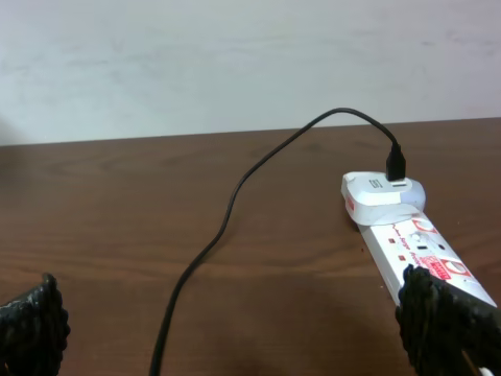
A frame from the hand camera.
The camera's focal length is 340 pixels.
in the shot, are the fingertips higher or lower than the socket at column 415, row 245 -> Lower
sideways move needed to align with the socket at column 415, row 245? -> Right by 0.167 m
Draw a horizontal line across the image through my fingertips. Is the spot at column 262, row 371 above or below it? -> Below
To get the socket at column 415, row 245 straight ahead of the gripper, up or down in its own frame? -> Down
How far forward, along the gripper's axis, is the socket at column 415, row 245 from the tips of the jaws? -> 0.177 m
